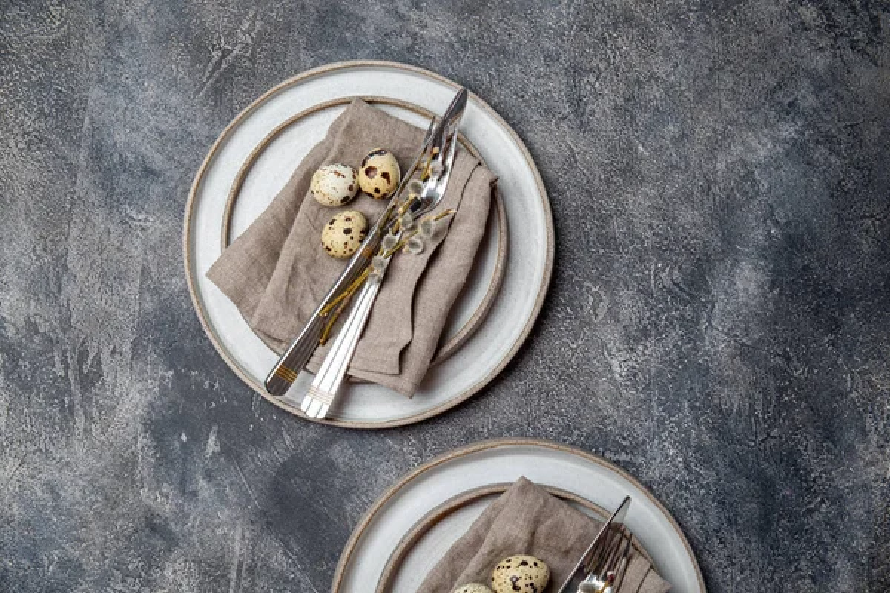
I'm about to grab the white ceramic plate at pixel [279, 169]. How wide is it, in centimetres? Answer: 25.1 cm
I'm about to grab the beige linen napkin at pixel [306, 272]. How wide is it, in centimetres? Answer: 19.1 cm
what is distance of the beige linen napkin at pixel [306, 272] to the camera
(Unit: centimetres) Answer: 99.9 cm
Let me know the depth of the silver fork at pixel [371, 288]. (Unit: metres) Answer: 1.000 m
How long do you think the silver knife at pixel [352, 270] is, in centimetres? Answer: 23.8 cm
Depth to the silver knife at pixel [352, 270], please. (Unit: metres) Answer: 0.992 m
